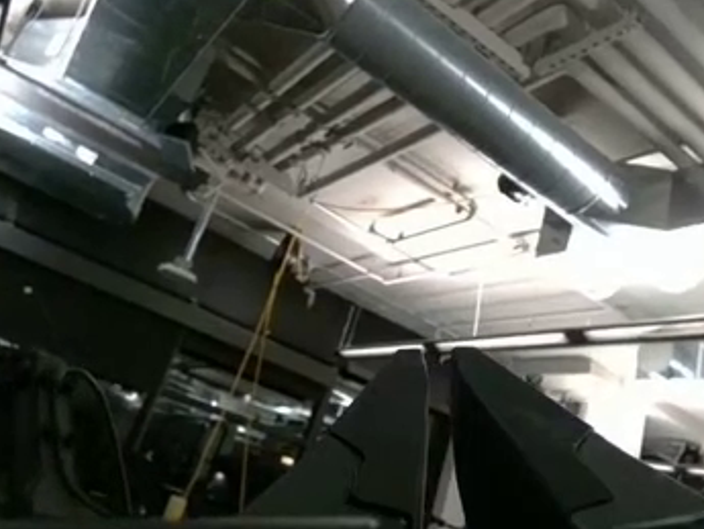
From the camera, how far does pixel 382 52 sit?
2.086 meters

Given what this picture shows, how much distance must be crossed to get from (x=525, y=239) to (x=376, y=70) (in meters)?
1.846

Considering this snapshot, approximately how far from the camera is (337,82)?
307.4cm

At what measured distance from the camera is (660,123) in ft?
8.223

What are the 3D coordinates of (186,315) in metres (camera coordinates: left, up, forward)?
(1.131, -0.352, 4.635)

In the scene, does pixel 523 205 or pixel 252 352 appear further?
pixel 252 352

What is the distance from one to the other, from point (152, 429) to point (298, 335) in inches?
48.06

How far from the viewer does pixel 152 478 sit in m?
4.282

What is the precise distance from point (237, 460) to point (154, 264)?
4.811 feet

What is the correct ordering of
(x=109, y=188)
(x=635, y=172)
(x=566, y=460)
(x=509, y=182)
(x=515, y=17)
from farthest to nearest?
(x=109, y=188), (x=509, y=182), (x=635, y=172), (x=515, y=17), (x=566, y=460)

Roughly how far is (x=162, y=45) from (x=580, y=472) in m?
2.736

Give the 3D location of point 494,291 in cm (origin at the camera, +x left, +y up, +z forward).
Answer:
(-94.4, -17.4, 432.6)

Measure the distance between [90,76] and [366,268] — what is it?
2.234 metres

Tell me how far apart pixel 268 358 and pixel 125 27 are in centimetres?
280.2

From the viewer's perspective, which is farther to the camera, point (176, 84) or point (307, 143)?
point (307, 143)

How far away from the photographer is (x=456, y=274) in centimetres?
427.1

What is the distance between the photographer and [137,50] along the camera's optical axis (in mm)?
2636

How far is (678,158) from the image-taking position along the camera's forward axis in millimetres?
2627

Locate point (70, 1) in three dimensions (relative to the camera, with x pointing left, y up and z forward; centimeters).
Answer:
(128.0, 120.0, 308.7)

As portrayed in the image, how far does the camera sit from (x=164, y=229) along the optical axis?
4731mm

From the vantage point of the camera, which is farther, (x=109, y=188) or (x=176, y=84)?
(x=109, y=188)

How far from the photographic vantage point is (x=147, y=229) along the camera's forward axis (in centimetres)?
468.7

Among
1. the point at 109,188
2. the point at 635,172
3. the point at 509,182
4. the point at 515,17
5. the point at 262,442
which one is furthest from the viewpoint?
the point at 262,442
